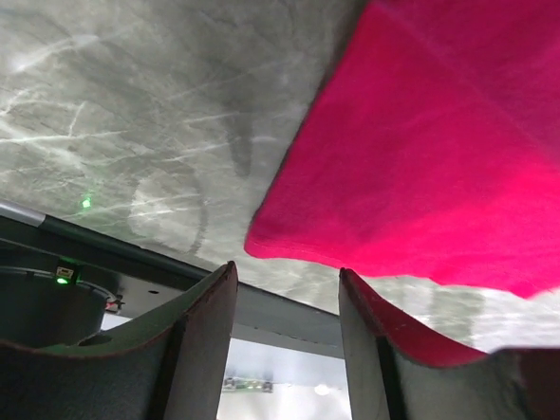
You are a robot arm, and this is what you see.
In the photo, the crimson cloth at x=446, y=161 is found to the right of the gripper.
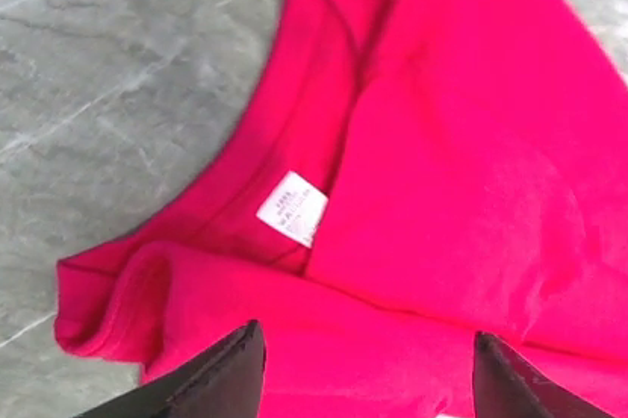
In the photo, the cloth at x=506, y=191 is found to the right of the gripper.
